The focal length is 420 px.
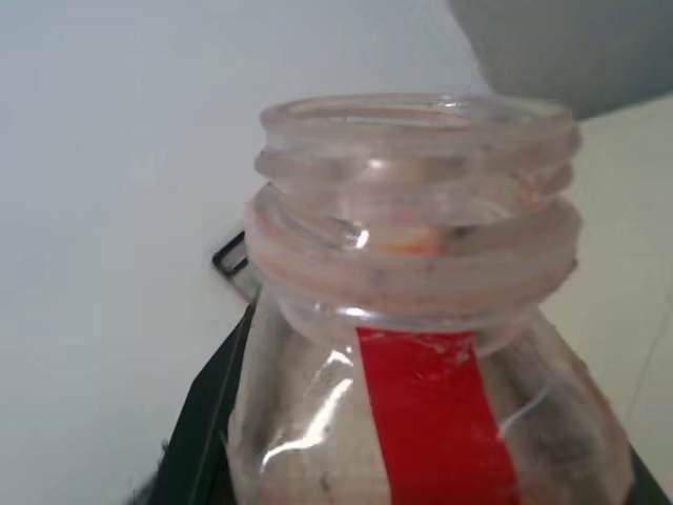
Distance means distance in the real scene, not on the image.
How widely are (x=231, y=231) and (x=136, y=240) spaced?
11.6 centimetres

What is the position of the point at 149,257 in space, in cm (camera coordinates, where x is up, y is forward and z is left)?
(-0.6, 51.4, 23.2)

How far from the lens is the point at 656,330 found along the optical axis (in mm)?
297

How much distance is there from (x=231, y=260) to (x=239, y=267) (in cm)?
1.4

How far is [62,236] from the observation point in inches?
18.63

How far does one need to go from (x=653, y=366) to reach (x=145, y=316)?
50.4cm

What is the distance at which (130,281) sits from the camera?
0.503 metres

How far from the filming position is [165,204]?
1.725ft

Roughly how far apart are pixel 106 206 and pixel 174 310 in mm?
150

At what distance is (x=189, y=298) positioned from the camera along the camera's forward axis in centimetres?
53.2

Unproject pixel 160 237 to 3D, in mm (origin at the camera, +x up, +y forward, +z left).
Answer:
(20, 521, 222)

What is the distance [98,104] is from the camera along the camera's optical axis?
1.629 feet

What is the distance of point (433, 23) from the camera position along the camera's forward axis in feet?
2.547

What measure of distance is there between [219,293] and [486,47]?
673 millimetres

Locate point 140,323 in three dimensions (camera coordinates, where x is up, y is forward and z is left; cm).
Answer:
(-8.7, 50.5, 24.0)

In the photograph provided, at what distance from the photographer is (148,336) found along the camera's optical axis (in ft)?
1.668

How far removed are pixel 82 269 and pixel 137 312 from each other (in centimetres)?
7.9

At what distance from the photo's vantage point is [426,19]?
769 mm
